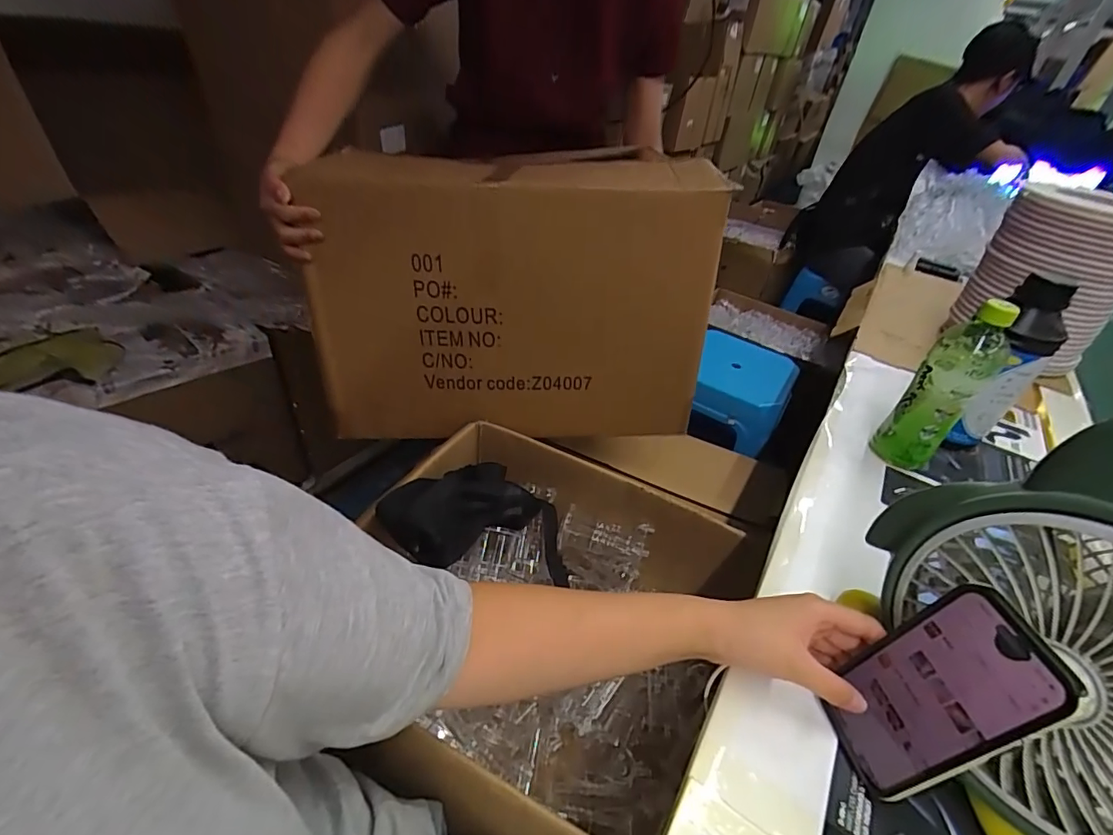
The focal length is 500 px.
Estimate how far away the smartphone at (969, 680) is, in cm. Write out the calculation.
Edges: (851, 767), (1044, 640)
Real size across the line of sight: about 14.6 cm
Apparent size = sqrt((1044 - 851)^2 + (767 - 640)^2) = 231 px
Depth = focal length * real size / apparent size = 500 * 14.6 / 231 = 31.6 cm
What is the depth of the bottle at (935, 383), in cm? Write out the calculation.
Edges: (1011, 303), (884, 462)
Real size across the line of sight: about 23.3 cm
Apparent size = sqrt((1011 - 884)^2 + (462 - 303)^2) = 203 px
Depth = focal length * real size / apparent size = 500 * 23.3 / 203 = 57.4 cm
